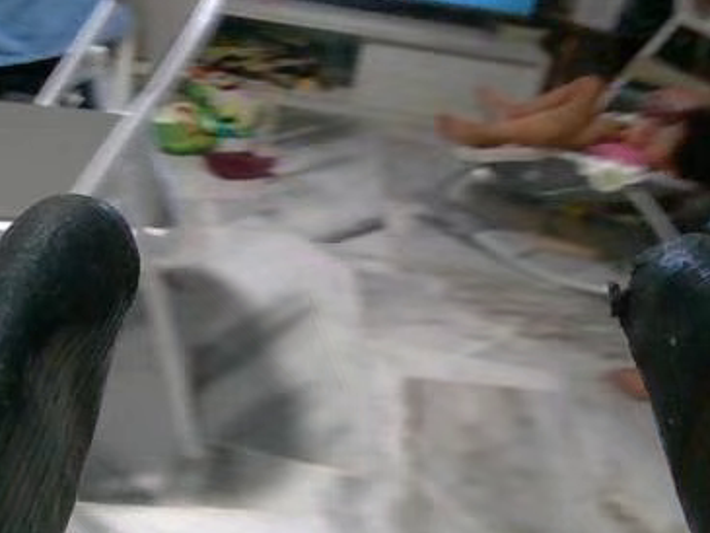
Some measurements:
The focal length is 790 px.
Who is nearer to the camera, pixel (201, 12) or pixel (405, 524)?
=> pixel (201, 12)
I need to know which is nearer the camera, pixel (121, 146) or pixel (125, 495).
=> pixel (121, 146)
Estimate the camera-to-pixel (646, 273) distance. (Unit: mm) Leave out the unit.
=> 104
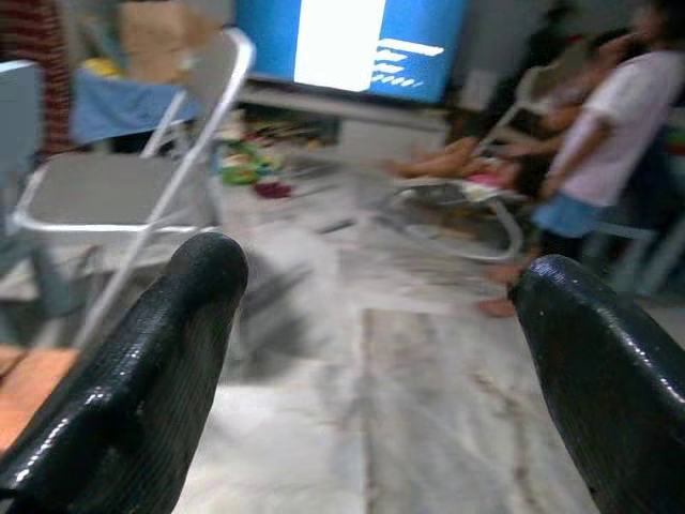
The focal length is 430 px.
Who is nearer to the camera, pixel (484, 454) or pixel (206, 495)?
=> pixel (206, 495)
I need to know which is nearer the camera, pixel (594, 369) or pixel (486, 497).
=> pixel (594, 369)
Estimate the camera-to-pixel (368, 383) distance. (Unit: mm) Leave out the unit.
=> 1098
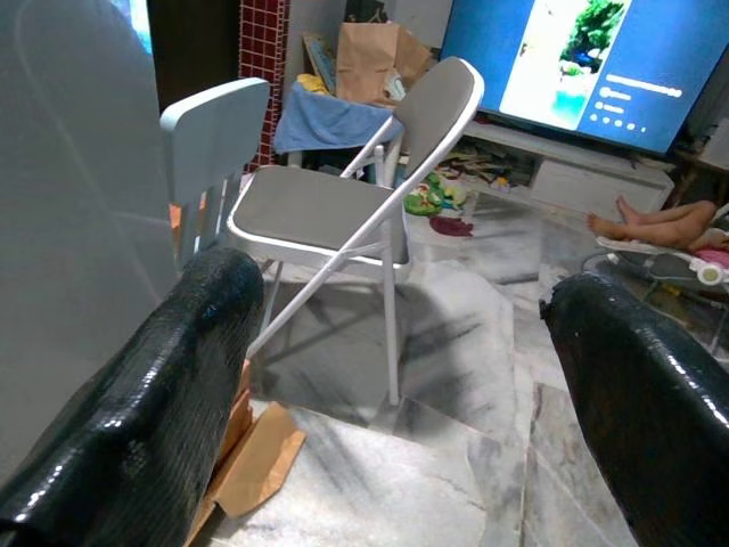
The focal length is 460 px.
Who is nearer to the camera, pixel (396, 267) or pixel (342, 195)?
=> pixel (396, 267)
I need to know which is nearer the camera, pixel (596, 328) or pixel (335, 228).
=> pixel (596, 328)
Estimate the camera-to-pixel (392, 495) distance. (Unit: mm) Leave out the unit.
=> 889
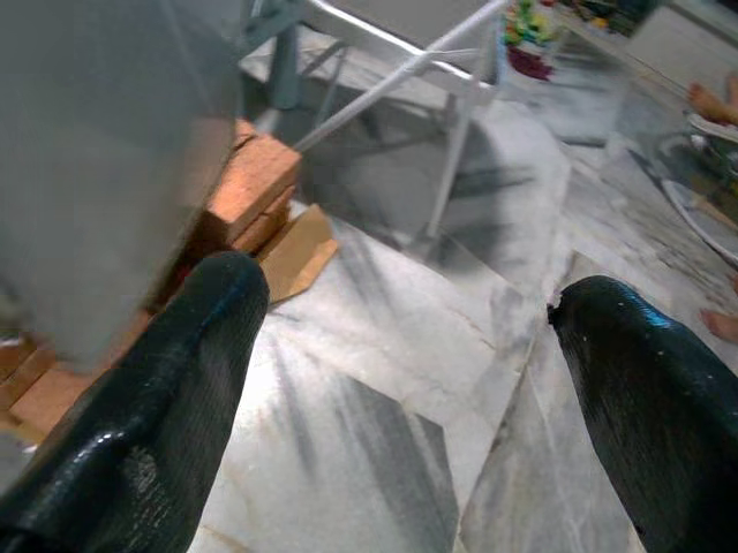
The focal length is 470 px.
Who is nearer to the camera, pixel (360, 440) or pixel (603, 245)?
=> pixel (360, 440)
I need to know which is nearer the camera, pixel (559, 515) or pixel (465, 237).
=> pixel (559, 515)
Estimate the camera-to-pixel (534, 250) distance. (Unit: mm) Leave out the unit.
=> 1159
